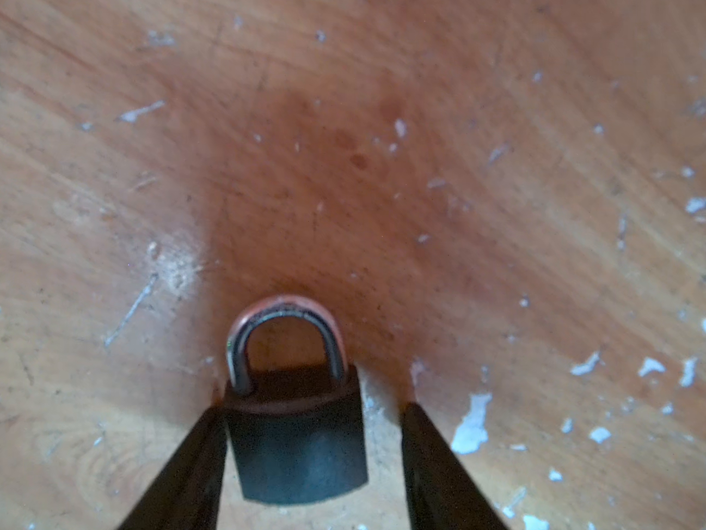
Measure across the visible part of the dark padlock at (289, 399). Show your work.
Actual size ≈ 3.1 cm
Edges: (224, 410), (359, 388)
Size in the image = sqrt((359 - 224)^2 + (410 - 388)^2) = 137 px
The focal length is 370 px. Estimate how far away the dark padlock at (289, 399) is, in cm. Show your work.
Distance = focal length * actual size / size in the image = 370 * 3.1 / 137 = 8.4 cm
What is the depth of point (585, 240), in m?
0.086
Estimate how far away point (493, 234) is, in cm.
8.4
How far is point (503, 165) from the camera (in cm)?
8.0
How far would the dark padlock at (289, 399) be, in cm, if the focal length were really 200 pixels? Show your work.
Distance = focal length * actual size / size in the image = 200 * 3.1 / 137 = 4.5 cm
